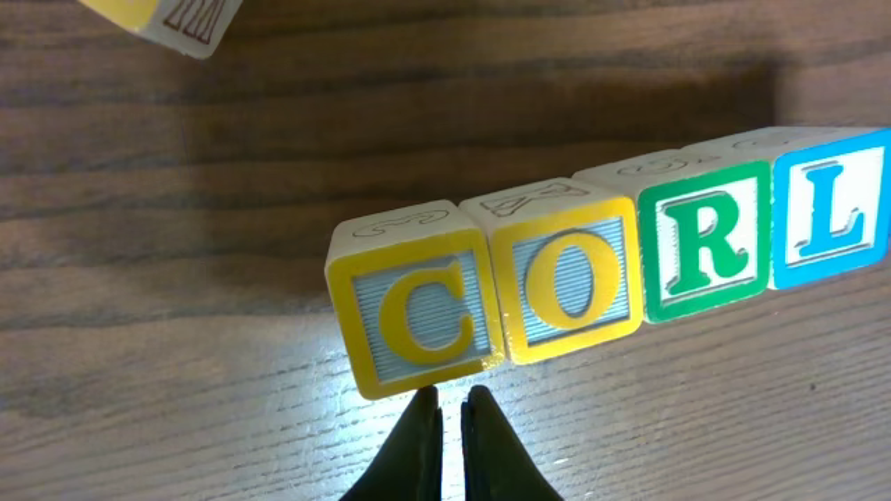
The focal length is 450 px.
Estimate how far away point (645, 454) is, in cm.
14.5
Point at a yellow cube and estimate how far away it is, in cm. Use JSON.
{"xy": [558, 223], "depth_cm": 8.4}
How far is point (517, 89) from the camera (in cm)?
10.6
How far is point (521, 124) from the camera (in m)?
0.109
